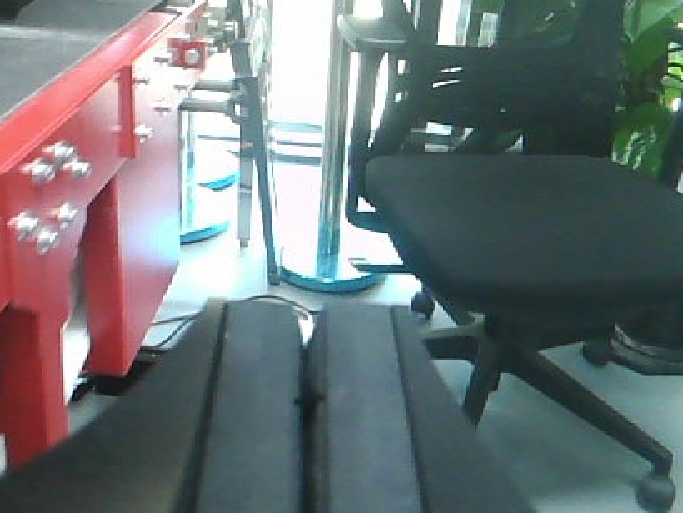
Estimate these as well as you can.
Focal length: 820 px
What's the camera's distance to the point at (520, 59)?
~1435 millimeters.
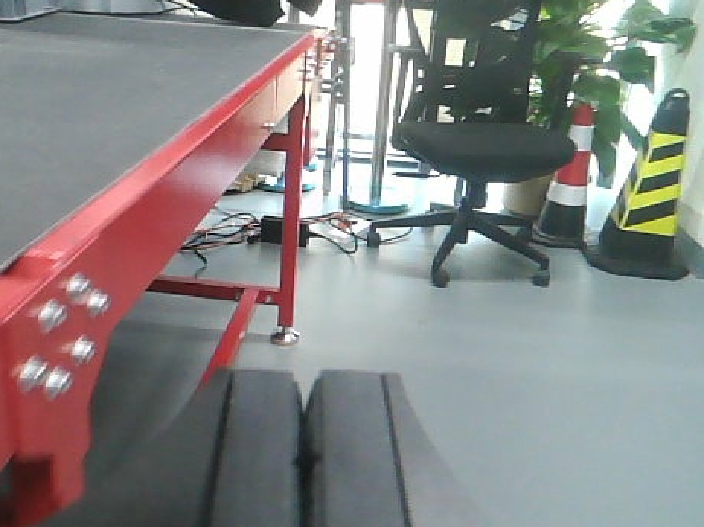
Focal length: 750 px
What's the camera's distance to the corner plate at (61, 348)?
~478 millimeters.
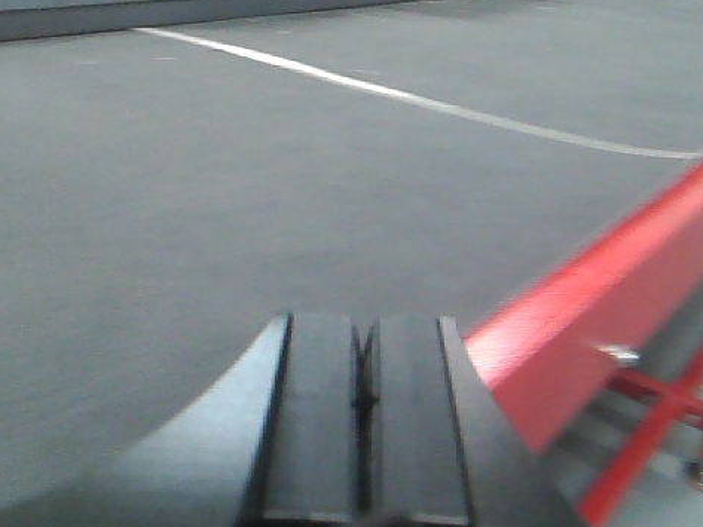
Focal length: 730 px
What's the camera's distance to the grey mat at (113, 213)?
~513 millimeters.
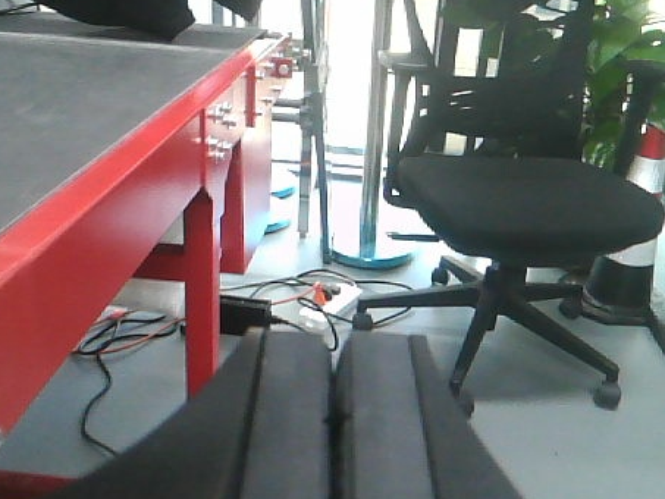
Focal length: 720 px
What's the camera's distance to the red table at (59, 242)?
~478 millimeters.
